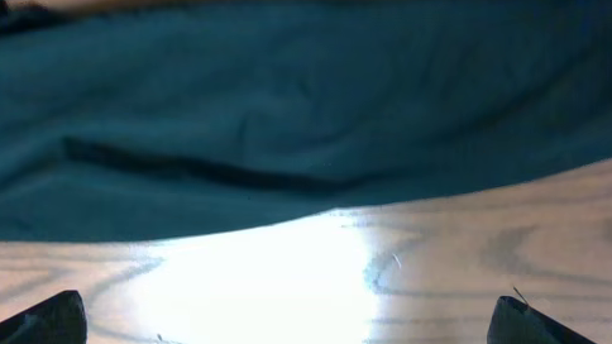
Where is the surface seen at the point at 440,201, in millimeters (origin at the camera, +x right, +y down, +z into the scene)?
(95, 21, 294)

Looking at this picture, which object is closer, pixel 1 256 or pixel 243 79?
pixel 243 79

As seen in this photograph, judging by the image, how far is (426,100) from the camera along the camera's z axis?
27.5 centimetres

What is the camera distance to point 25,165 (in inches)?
11.08

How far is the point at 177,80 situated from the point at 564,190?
0.275 meters

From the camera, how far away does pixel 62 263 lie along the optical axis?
313 mm

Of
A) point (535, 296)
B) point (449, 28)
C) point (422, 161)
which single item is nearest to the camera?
point (449, 28)

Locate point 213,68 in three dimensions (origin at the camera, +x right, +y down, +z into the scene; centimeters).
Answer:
(-6.2, -6.8, 27.1)

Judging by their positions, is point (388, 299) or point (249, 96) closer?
point (249, 96)

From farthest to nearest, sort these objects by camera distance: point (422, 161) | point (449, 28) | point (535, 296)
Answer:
point (535, 296)
point (422, 161)
point (449, 28)

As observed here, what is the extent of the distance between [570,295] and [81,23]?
1.288 ft

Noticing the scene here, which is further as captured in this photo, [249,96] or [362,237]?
[362,237]

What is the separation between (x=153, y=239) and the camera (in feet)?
0.994

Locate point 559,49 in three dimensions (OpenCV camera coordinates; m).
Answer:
(0.159, -0.077, 0.264)

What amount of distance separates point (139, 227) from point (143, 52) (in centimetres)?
12.5

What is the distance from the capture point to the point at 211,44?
0.266m

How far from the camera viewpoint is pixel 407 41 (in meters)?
0.265

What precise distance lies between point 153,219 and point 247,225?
6.9cm

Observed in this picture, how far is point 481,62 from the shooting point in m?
0.268

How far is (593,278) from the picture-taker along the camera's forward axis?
1.000ft

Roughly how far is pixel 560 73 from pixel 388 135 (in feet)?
0.373

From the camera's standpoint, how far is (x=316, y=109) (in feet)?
0.909

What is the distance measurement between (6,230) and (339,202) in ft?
0.831
